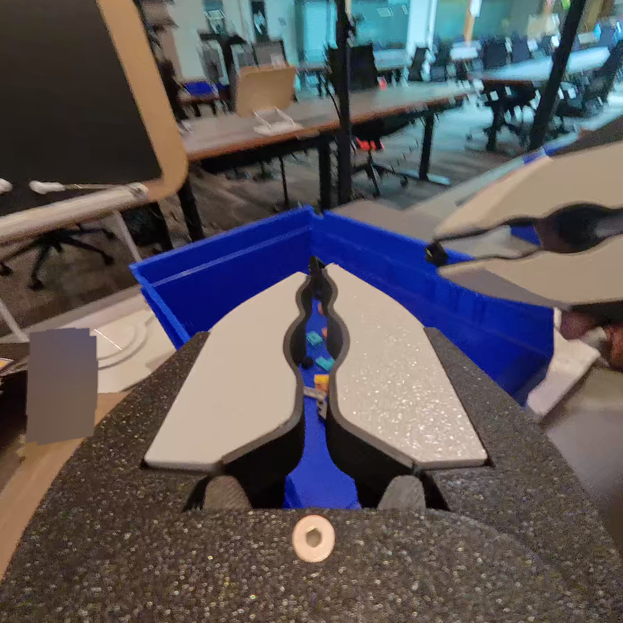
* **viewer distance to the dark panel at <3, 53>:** 32.0 cm
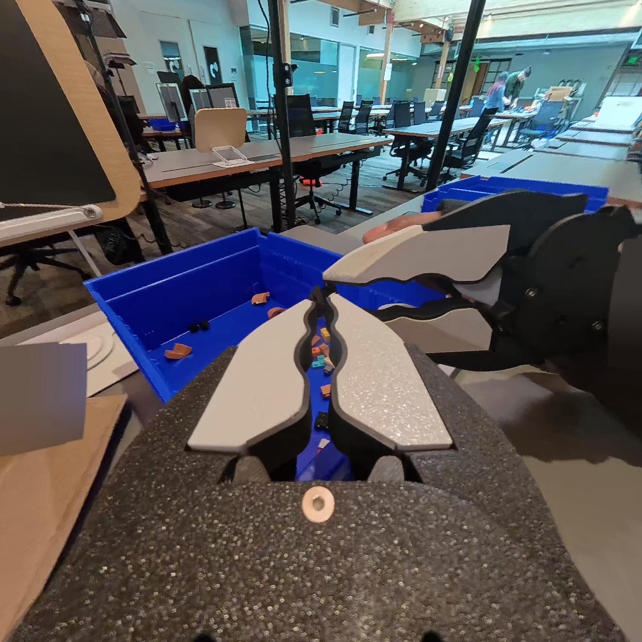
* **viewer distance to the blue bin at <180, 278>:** 33.3 cm
